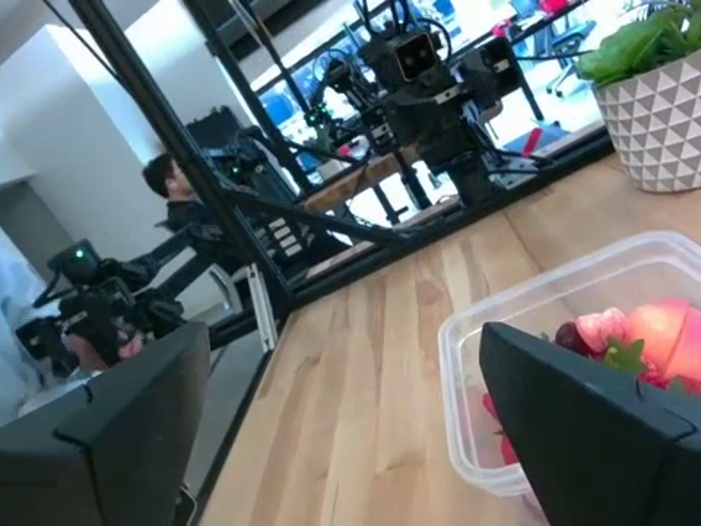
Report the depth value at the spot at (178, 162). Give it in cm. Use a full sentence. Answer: The distance from the camera to the spot at (178, 162) is 70.0 cm.
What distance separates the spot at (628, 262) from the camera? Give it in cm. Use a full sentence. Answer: The z-distance from the camera to the spot at (628, 262) is 33.8 cm.
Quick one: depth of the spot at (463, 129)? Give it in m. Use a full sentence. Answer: The spot at (463, 129) sits 0.658 m from the camera.
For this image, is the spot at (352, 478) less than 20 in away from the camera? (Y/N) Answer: Y
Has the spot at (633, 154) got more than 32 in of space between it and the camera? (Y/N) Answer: N
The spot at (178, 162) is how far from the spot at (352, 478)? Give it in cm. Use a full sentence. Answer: Taking depth into account, the spot at (352, 478) and the spot at (178, 162) are 52.3 cm apart.
